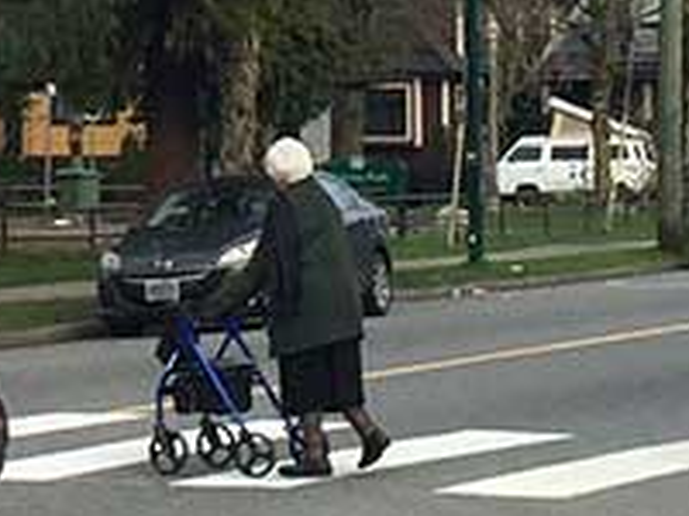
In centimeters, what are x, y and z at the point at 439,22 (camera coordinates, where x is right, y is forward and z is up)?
(252, 6768, 628)

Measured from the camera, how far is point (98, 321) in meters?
25.4

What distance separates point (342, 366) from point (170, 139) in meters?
23.6

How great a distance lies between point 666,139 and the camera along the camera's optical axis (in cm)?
3720

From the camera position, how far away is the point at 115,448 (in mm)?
14857

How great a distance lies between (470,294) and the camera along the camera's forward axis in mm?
31267

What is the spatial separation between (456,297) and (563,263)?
5821mm

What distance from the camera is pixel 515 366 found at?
66.1 feet

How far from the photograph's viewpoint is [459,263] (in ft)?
116

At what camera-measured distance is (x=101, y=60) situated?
3525 centimetres

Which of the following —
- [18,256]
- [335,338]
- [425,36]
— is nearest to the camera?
[335,338]

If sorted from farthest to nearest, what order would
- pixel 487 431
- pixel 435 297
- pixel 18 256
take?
1. pixel 18 256
2. pixel 435 297
3. pixel 487 431

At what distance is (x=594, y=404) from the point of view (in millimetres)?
17451

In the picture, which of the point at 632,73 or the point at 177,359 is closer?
the point at 177,359

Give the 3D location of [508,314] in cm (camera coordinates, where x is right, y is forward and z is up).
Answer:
(171, 2666, -59)

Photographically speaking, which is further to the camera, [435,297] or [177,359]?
[435,297]

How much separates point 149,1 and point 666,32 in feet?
24.7

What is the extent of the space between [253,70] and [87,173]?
92.3 ft

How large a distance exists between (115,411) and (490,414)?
8.19 ft

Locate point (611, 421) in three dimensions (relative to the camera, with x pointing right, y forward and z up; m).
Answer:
(1.71, 16.42, -1.05)

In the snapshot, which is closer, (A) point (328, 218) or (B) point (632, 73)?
(A) point (328, 218)

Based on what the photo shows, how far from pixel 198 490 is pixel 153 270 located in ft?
35.7
